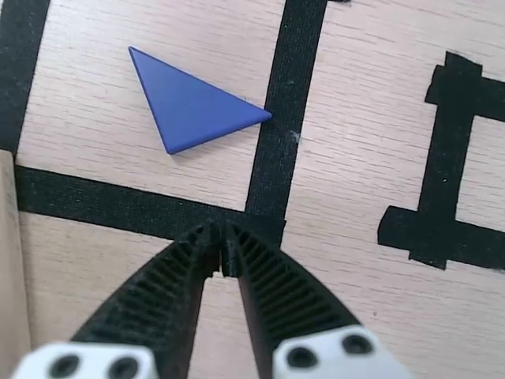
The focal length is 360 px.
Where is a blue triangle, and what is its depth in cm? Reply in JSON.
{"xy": [191, 106], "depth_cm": 15.1}
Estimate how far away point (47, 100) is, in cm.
15.5
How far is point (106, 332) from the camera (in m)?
0.082
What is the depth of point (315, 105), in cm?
16.4
